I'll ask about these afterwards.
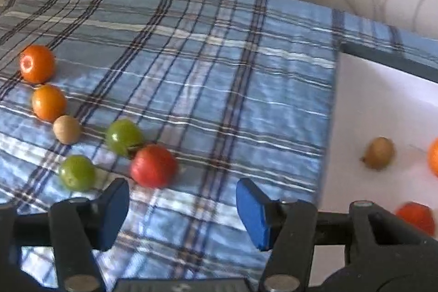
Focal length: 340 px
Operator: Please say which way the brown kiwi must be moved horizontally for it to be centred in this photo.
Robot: left
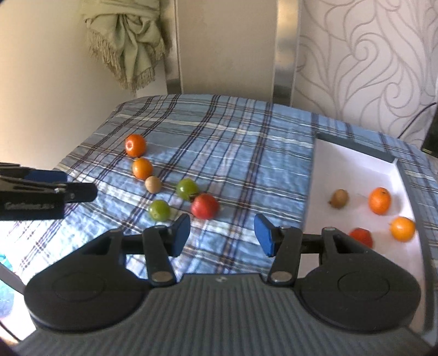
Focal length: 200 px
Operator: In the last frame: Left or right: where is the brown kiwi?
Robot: right
